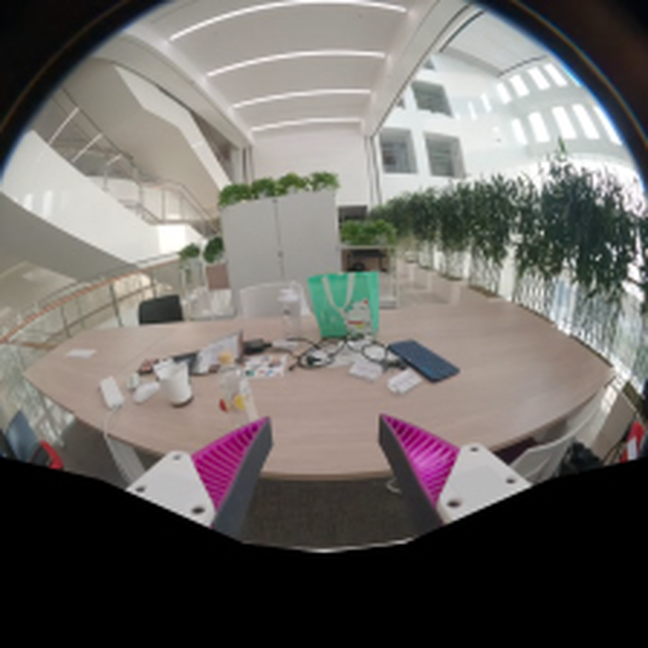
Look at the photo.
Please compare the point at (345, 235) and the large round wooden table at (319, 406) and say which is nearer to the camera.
the large round wooden table at (319, 406)
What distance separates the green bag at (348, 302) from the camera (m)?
0.976 meters
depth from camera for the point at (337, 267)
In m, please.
3.314 meters
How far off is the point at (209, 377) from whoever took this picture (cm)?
80.1 centimeters
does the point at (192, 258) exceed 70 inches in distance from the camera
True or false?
true
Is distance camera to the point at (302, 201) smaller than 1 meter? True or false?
false
